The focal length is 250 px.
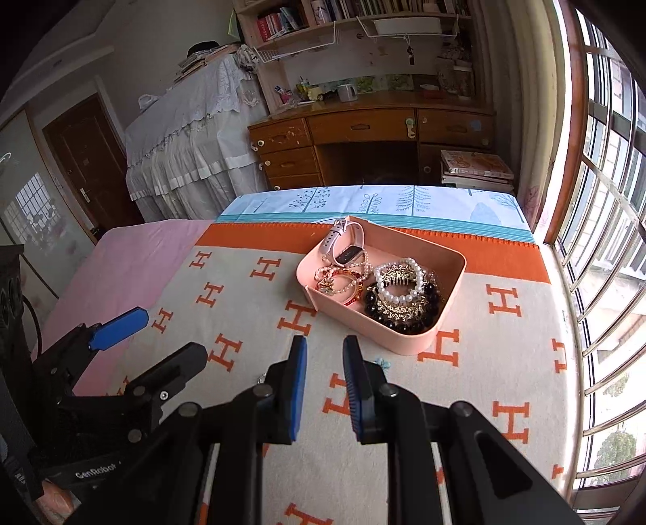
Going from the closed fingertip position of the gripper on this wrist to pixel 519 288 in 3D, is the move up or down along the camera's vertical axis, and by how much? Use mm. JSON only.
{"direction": "up", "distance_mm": 23}

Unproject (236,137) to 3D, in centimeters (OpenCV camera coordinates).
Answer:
(-49.1, -79.1, 115.8)

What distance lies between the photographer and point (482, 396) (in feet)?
0.616

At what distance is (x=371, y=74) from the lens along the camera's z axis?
1.077 m

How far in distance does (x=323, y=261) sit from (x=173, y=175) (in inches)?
62.73

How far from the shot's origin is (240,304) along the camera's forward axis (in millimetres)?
348

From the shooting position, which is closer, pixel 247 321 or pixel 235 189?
pixel 247 321

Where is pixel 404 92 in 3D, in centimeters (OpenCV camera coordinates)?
(43.8, -101.5, 101.2)

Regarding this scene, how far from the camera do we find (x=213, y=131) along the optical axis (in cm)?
108.9

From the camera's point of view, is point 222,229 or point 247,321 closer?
point 247,321

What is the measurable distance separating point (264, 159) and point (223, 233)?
91.4 cm

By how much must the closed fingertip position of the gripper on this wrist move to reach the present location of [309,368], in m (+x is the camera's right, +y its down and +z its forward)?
(-0.018, 0.063, 0.131)

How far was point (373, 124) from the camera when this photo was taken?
2.939 feet

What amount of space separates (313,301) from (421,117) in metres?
0.932

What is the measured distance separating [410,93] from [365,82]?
12.67 inches

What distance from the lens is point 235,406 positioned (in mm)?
68

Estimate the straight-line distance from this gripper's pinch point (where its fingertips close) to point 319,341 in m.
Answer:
0.155

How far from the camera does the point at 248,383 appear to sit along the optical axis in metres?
0.262

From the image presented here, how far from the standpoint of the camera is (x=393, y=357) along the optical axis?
245 millimetres

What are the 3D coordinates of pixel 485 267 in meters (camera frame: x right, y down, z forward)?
(0.219, -0.015, 0.284)

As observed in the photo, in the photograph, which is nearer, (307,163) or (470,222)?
(470,222)

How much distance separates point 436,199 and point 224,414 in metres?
0.460

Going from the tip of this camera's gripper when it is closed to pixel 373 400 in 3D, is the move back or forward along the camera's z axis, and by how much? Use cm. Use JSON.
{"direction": "back", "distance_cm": 5.4}

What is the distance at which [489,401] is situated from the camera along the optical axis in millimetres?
181

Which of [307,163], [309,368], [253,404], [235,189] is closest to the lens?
[253,404]

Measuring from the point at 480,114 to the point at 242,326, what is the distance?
1.075 m

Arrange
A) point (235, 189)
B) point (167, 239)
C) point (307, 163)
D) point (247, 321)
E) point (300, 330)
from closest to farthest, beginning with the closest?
1. point (300, 330)
2. point (247, 321)
3. point (167, 239)
4. point (307, 163)
5. point (235, 189)
